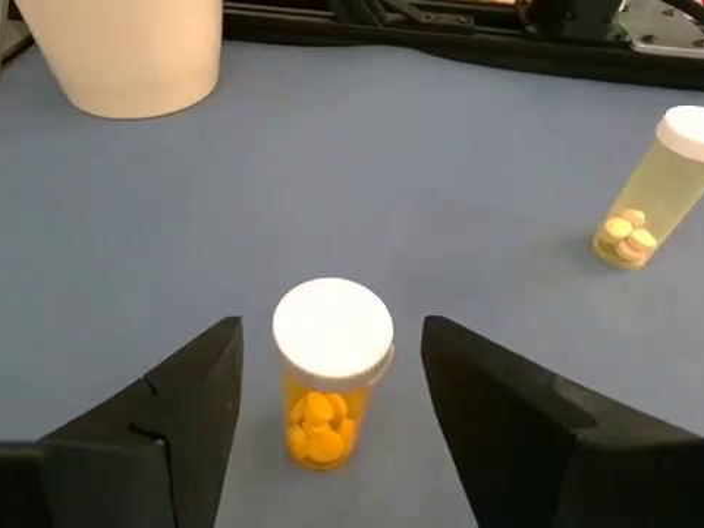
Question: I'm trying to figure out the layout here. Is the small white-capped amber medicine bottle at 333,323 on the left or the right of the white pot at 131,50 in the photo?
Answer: Right

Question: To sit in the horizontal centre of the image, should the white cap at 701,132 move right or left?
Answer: Left

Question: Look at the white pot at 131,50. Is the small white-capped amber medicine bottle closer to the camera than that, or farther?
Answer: Closer

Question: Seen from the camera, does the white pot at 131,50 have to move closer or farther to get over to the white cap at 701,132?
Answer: Closer

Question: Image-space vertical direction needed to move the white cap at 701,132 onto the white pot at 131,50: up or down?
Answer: Up

